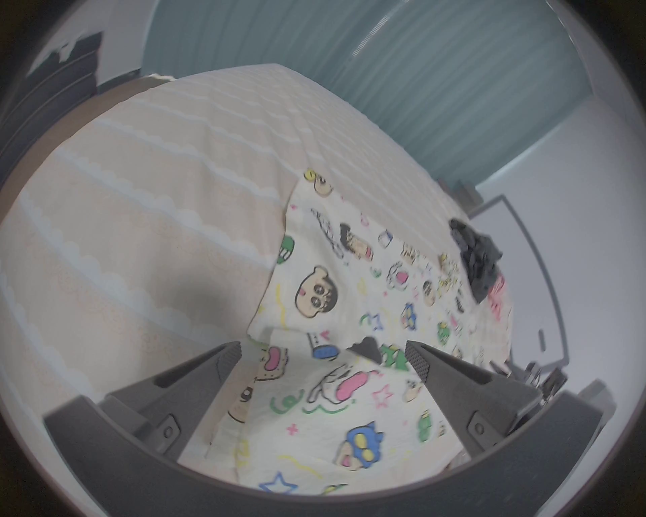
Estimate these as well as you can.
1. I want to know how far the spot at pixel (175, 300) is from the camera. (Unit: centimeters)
10.6 centimeters.
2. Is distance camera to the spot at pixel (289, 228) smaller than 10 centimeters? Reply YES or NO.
NO.
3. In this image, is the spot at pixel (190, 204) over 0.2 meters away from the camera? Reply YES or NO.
NO.
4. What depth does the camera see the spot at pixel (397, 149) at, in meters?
0.806 meters.
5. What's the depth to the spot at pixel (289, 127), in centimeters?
29.8 centimeters.
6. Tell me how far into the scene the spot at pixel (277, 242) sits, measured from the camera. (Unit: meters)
0.174 meters.
